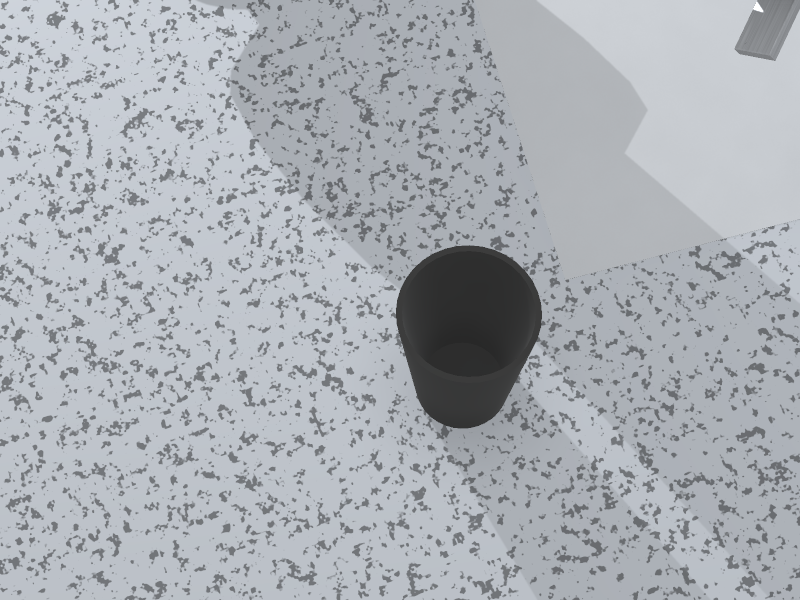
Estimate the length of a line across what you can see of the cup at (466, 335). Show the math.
Actual size ≈ 6.7 cm
Opposite edges: (397, 301), (523, 364)
Apparent size = √((523 - 397)² + (364 - 301)²) = 141 px
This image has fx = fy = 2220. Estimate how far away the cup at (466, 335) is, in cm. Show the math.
Distance from the camera = focal length × actual size / apparent size = 2220 × 6.7 / 141 = 105.5 cm
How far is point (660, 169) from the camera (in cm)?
119.6
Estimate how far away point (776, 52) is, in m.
0.99
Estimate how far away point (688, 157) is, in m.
1.20
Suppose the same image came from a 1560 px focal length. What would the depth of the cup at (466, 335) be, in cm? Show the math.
Distance from the camera = focal length × actual size / apparent size = 1560 × 6.7 / 141 = 74.1 cm
